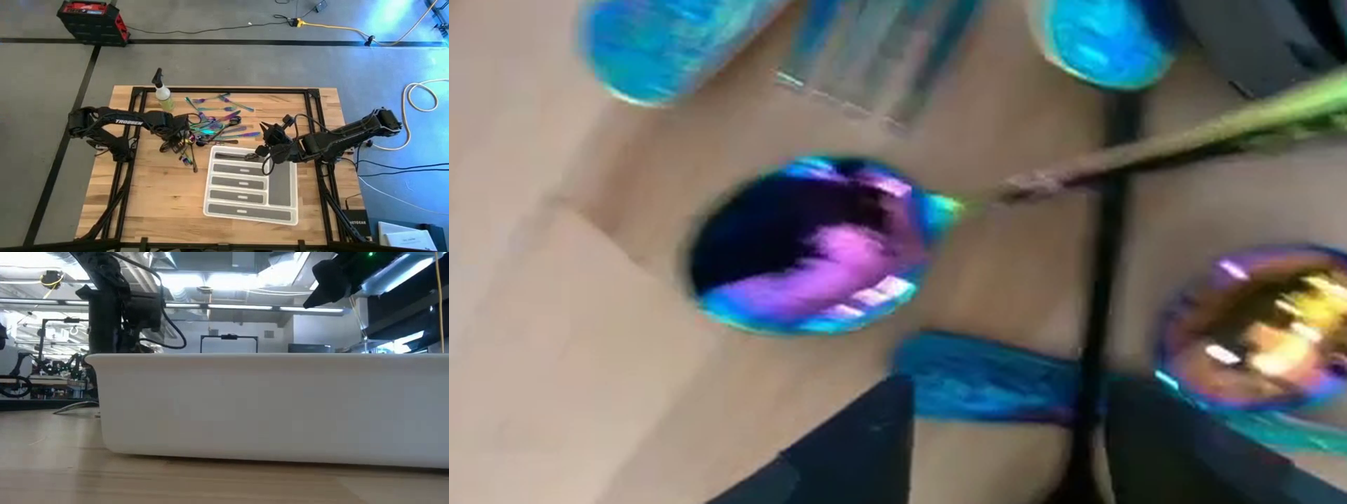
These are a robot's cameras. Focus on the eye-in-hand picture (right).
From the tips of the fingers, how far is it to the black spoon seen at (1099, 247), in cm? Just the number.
3
